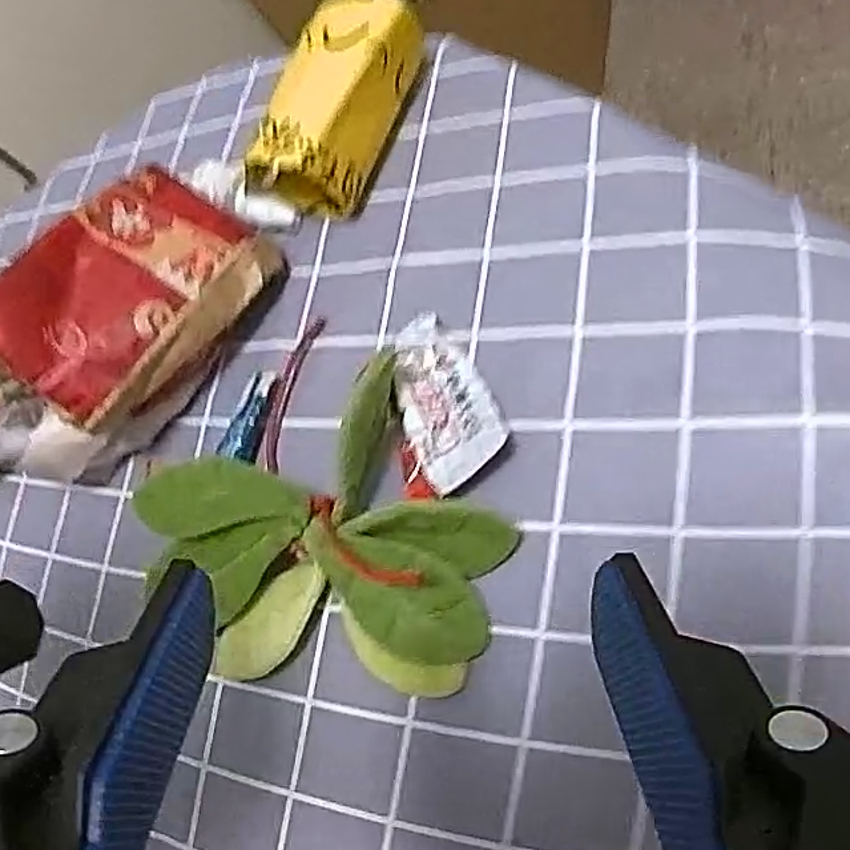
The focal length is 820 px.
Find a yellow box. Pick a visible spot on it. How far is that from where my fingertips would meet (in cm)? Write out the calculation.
Where the fingertips would meet: at (411, 590), depth ≈ 12.9 cm
Yellow box: at (343, 88), depth ≈ 31.2 cm
Forward = object depth - fingertip depth = 31.2 - 12.9 = 18.3 cm
Right of the fingertips ≈ -2.5 cm
Down from the fingertips ≈ -14.6 cm
Distance = sqrt(forward^2 + right^2 + down^2) = sqrt(18.3^2 + (-2.5)^2 + (-14.6)^2) = 23.5 cm
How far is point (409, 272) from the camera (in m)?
0.316
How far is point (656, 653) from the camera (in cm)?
9.3
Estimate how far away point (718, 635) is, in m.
0.210
